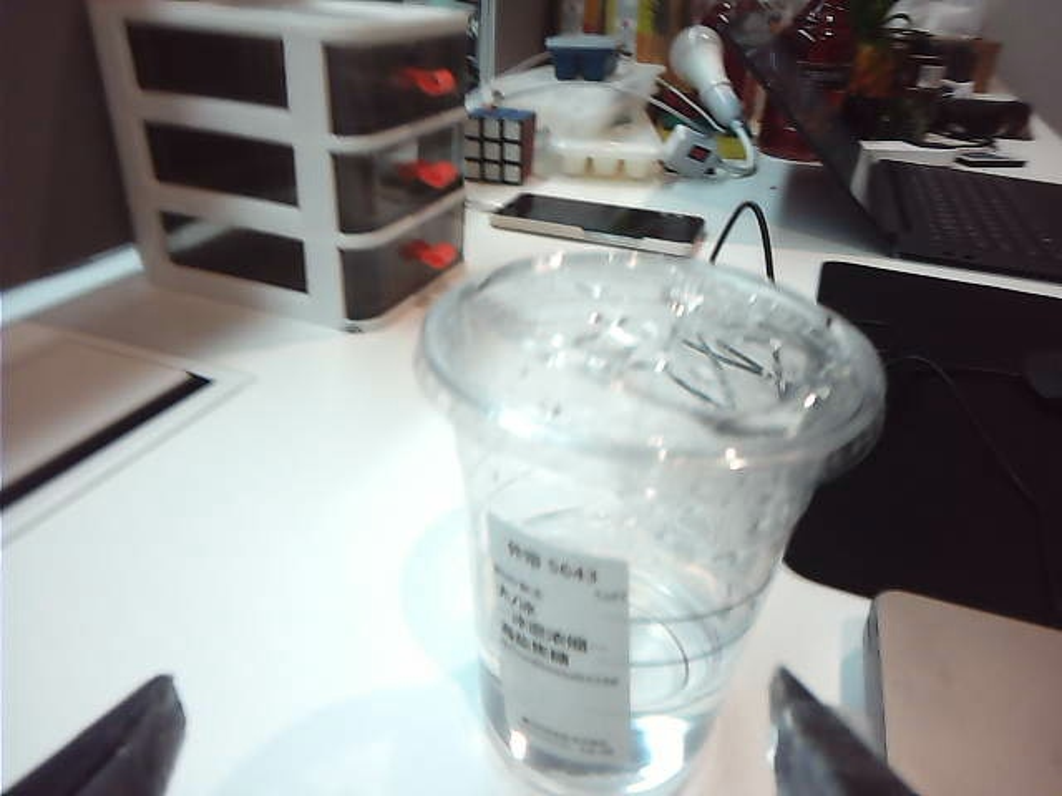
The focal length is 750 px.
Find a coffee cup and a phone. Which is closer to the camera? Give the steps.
Coffee cup: at (647, 498), depth ≈ 12.8 cm
Phone: at (606, 221), depth ≈ 60.7 cm
Compare the depths: 12.8 < 60.7
Closer: coffee cup
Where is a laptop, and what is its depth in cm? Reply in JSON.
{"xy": [971, 697], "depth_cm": 20.4}
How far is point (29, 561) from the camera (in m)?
0.256
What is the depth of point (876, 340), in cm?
44.4
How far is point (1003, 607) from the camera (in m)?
0.257
